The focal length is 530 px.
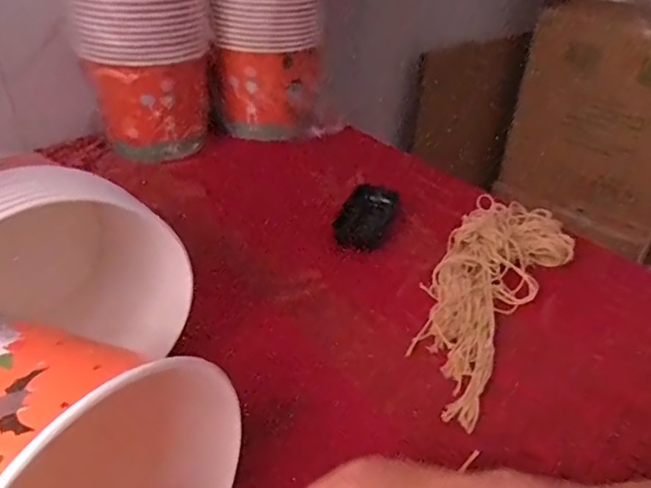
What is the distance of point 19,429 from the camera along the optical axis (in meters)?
0.20

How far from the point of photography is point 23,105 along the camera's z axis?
28.60 inches

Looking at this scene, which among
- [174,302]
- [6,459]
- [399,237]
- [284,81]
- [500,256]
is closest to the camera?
[6,459]

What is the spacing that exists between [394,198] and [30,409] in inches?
18.71

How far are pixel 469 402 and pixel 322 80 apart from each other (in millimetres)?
537

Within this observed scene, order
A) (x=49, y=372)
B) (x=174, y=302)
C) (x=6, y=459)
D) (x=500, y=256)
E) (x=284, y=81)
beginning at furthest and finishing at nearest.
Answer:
1. (x=284, y=81)
2. (x=500, y=256)
3. (x=174, y=302)
4. (x=49, y=372)
5. (x=6, y=459)

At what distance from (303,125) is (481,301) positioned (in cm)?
42.9

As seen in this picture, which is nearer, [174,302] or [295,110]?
[174,302]

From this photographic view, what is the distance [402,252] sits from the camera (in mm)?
592

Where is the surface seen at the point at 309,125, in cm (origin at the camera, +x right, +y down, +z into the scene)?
(-2.5, -18.0, 81.4)

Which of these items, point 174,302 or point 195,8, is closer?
point 174,302

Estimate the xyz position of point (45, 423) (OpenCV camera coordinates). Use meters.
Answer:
(-0.104, 0.067, 0.199)

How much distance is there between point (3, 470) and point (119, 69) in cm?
57.2

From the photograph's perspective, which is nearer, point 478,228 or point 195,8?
point 478,228

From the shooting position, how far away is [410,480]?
26.8 cm

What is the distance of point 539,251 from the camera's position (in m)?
0.54

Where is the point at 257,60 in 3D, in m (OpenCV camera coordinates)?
(-0.092, -0.250, 0.728)

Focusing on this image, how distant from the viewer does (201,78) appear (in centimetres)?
69.7

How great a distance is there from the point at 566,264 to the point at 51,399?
490 mm

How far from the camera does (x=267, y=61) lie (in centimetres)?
73.2

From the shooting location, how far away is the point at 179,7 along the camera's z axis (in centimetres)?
65.2

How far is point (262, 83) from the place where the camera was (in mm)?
747

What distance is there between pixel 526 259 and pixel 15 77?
68.3 cm
